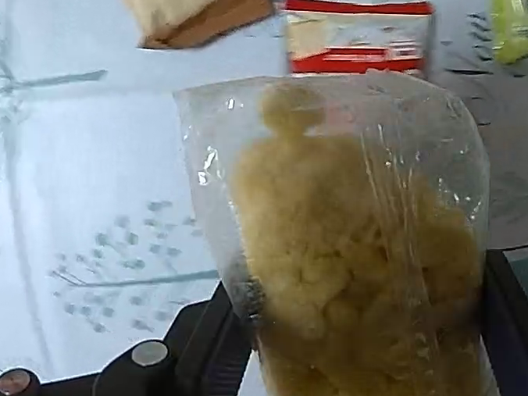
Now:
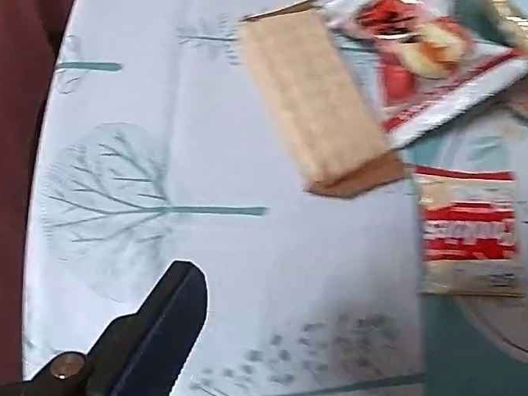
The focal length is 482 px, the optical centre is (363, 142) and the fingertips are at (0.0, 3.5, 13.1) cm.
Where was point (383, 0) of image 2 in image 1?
out of view
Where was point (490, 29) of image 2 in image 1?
out of view
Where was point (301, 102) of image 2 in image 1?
out of view
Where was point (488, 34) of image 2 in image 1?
out of view
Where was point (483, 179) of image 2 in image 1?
[383, 13]
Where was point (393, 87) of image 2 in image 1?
out of view
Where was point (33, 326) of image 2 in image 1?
out of view
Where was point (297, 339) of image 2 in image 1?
[143, 220]
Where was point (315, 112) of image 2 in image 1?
out of view
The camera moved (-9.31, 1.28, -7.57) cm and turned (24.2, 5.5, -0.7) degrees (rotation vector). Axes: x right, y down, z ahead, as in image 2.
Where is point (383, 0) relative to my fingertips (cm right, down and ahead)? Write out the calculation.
Match in image 1: out of view, so can't triangulate
Depth by eye ≈ 28.9 cm
Right of the camera ≈ 1.3 cm
Down from the camera ≈ -8.8 cm
From the fingertips = (right, down, depth) − fingertips = (1.3, -8.8, 28.9) − (0.0, 3.5, 13.1) = (1.3, -12.3, 15.8) cm
Would the fingertips close on that exact spot? no
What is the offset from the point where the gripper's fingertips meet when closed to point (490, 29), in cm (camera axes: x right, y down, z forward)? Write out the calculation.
Match in image 1: out of view, so can't triangulate
Depth by eye ≈ 28.5 cm
Right of the camera ≈ 7.8 cm
Down from the camera ≈ -7.0 cm
From the fingertips = (right, down, depth) − fingertips = (7.8, -7.0, 28.5) − (0.0, 3.5, 13.1) = (7.8, -10.5, 15.4) cm
Would the fingertips close on that exact spot? no
